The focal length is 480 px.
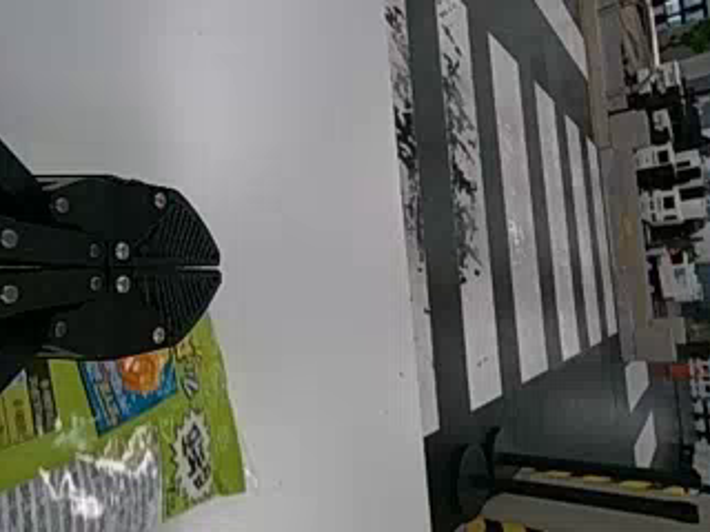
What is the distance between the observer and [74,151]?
0.28 m

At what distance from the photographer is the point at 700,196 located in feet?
26.27

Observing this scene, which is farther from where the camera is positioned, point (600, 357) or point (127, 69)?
point (600, 357)

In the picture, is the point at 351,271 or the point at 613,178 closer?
the point at 351,271

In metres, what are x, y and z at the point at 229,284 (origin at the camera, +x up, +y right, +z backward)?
(-0.014, -0.090, -0.351)

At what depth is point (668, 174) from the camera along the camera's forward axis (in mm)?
7705

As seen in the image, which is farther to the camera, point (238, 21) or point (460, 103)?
point (460, 103)

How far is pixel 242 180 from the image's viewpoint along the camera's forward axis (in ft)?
1.22

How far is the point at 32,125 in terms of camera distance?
0.858 feet

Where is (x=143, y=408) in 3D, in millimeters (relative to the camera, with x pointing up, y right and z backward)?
(-69, -102, -234)

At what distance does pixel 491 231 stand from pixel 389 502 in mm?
2456

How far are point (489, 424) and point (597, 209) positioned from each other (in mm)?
3787

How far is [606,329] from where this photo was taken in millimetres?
5111

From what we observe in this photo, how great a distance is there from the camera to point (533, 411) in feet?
9.97

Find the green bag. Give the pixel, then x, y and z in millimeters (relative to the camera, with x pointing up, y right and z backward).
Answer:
(196, 442), at (-97, -87, -268)

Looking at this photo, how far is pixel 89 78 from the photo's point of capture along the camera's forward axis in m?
0.29

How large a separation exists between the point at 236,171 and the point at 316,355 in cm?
16.6

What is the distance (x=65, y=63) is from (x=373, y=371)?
1.143ft
